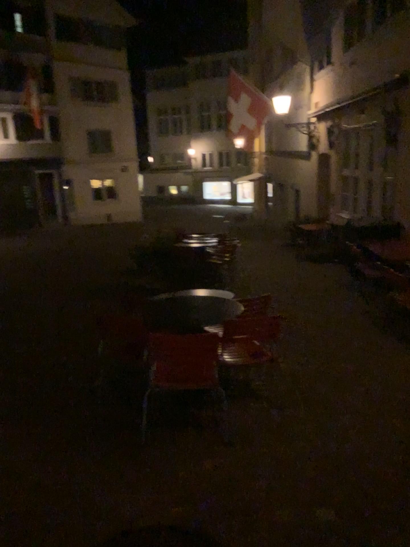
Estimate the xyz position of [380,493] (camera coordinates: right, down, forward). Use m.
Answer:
(0.91, 1.16, 2.36)

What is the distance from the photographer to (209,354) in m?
2.98

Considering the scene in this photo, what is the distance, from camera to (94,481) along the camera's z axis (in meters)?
2.49

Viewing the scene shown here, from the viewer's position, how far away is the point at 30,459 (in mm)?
2707

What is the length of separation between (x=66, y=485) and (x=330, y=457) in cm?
151

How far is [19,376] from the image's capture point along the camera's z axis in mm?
3920

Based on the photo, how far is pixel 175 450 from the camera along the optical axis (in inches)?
110

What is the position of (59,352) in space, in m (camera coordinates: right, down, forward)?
(-1.40, 0.83, 4.46)

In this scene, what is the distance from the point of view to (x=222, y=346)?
316 cm

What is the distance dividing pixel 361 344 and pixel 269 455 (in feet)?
7.14

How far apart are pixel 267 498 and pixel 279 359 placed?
78.0 inches

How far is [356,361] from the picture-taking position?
13.5 ft

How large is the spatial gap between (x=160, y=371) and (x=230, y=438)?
0.61m

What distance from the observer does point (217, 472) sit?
256 cm

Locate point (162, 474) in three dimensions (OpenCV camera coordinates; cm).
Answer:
(-23, 115, 255)

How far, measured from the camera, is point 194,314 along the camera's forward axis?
10.3 ft
